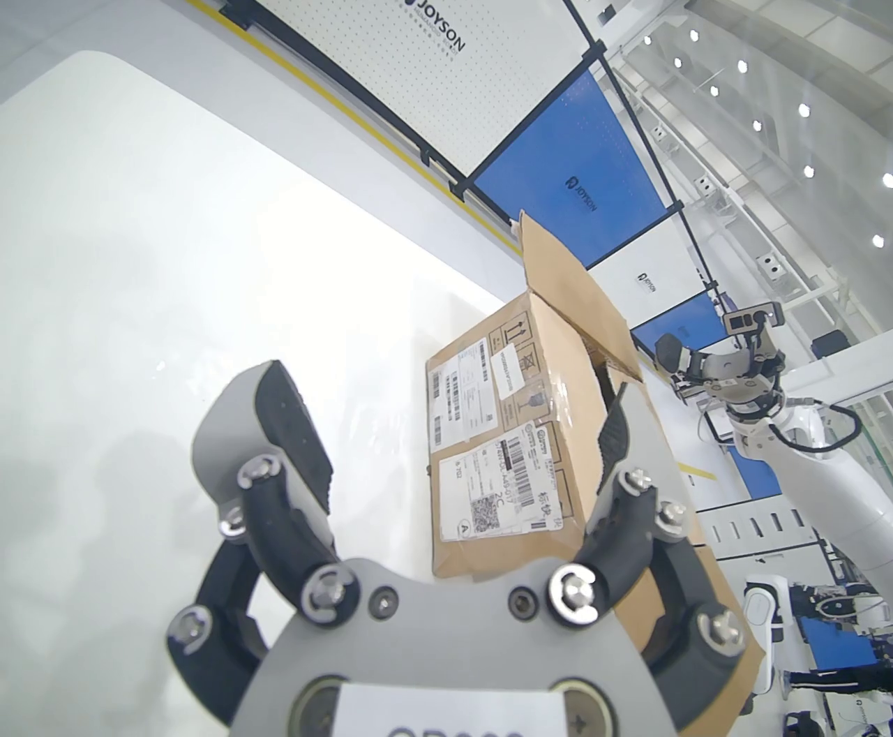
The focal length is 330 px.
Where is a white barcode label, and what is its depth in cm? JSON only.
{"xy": [500, 487], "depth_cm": 28.5}
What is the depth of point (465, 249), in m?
2.126
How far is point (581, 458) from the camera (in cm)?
26.2
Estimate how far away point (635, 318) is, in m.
3.803
